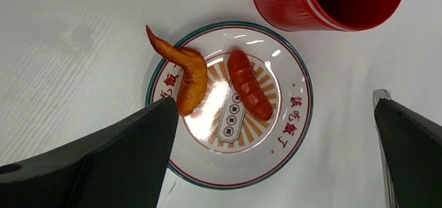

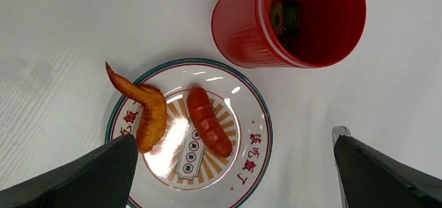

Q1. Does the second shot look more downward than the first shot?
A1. no

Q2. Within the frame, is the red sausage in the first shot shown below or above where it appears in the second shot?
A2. above

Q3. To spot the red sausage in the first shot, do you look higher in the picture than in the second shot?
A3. yes

